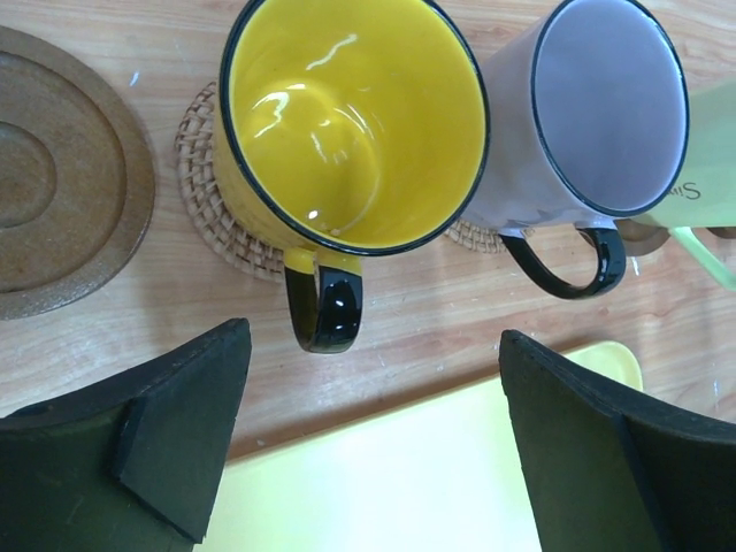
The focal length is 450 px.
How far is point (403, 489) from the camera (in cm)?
24.5
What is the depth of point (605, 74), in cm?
20.6
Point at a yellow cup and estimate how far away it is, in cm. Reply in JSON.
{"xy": [351, 120], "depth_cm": 21.5}
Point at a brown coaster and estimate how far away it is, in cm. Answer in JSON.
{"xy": [77, 183], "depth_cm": 17.7}
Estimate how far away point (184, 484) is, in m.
0.100
